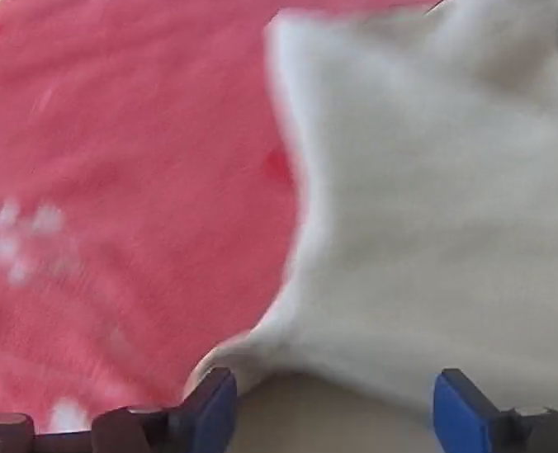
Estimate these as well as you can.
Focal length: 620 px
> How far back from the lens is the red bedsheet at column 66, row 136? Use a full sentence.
The range from the camera to the red bedsheet at column 66, row 136 is 31.8 centimetres.
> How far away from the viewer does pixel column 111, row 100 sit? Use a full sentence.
Relative to the camera, pixel column 111, row 100 sits at a depth of 34.1 centimetres.
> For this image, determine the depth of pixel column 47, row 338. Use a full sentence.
Pixel column 47, row 338 sits 22.4 centimetres from the camera.
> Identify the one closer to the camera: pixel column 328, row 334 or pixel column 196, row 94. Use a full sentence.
Comparing pixel column 328, row 334 and pixel column 196, row 94, the smaller distance from the camera belongs to pixel column 328, row 334.
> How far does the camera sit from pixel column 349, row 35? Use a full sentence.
From the viewpoint of this photo, pixel column 349, row 35 is 32.8 centimetres away.
